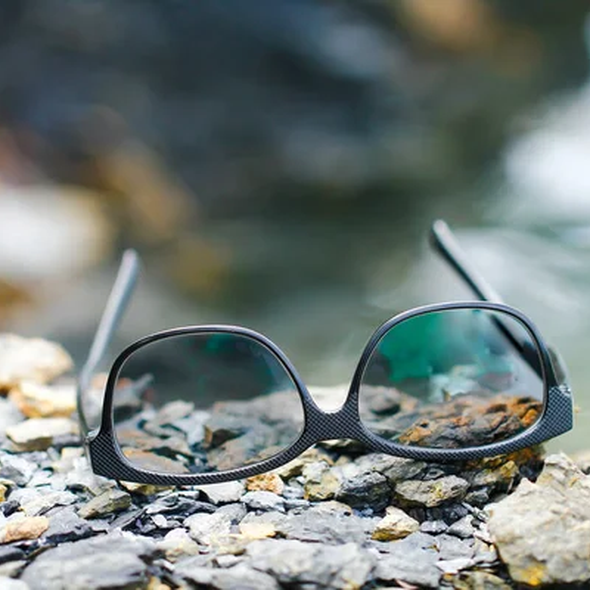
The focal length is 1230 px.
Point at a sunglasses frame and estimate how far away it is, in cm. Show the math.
Pixel: (313, 416)
Opposite edges: (78, 403), (561, 376)
Span in the image = √((561 - 78)² + (403 - 376)²) = 484 px
True span ≈ 13.3 cm
Depth = focal length × true span / span in the image = 1230 × 13.3 / 484 = 33.8 cm
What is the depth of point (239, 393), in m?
0.392
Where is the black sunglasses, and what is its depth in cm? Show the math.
Pixel: (278, 416)
Opposite edges: (78, 412), (561, 372)
Span in the image = √((561 - 78)² + (412 - 372)²) = 485 px
True span ≈ 14.4 cm
Depth = focal length × true span / span in the image = 1230 × 14.4 / 485 = 36.5 cm
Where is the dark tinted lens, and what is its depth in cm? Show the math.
Pixel: (205, 404)
Opposite edges: (112, 407), (300, 400)
Span in the image = √((300 - 112)² + (407 - 400)²) = 188 px
True span ≈ 5.8 cm
Depth = focal length × true span / span in the image = 1230 × 5.8 / 188 = 37.9 cm
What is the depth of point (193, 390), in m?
0.405
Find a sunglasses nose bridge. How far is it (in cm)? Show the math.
Pixel: (335, 424)
Opposite edges: (310, 424), (360, 424)
Span in the image = 360 - 310 = 50 px
True span ≈ 1.4 cm
Depth = focal length × true span / span in the image = 1230 × 1.4 / 50 = 34.4 cm
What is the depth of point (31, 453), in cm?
37.0
